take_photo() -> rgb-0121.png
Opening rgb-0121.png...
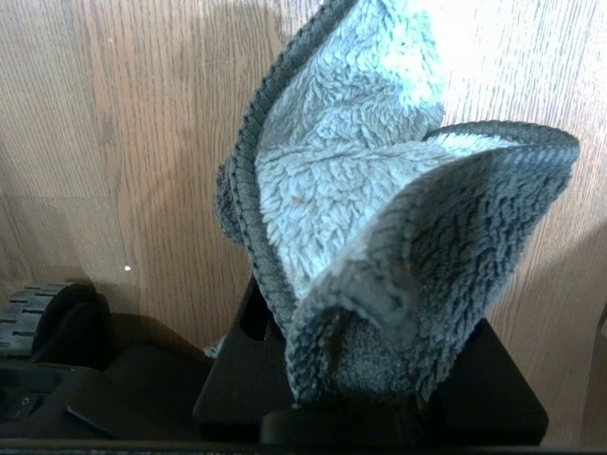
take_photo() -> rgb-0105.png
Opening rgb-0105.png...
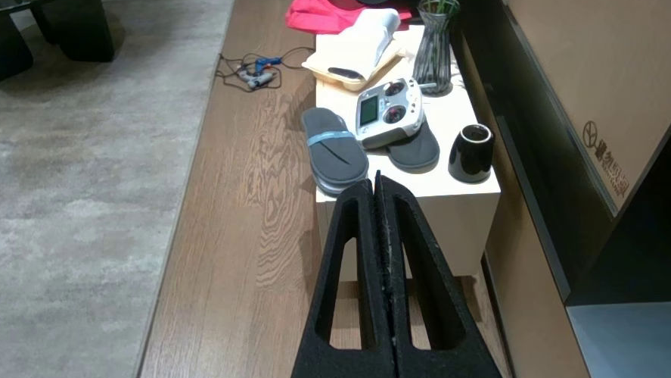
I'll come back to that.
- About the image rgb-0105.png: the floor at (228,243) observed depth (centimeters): 144
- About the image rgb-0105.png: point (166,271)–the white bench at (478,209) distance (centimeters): 87
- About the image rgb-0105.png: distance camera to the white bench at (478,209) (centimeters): 106
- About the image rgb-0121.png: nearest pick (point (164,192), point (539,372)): point (164,192)
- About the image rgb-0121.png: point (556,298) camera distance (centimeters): 51
